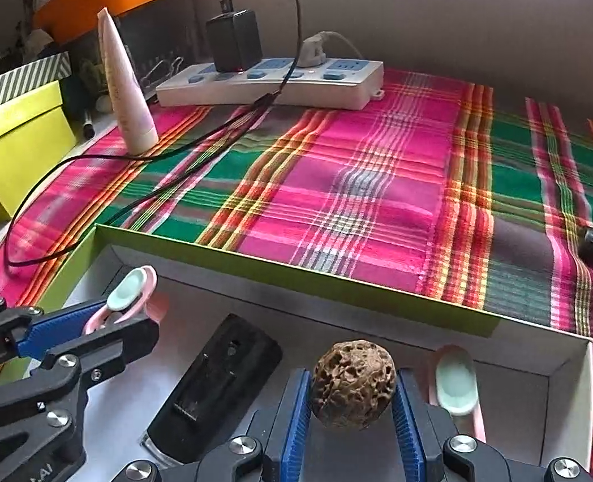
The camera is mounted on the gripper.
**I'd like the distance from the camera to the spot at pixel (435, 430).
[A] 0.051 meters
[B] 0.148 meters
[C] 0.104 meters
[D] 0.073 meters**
D

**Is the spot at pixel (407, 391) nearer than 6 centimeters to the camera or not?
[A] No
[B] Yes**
A

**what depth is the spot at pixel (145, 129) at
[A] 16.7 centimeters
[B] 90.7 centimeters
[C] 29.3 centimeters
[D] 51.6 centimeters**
C

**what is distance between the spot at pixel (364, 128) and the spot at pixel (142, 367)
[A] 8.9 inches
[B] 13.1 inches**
A

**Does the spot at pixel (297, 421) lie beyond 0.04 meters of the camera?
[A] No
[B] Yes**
B

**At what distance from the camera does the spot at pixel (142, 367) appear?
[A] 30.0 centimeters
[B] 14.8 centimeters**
B

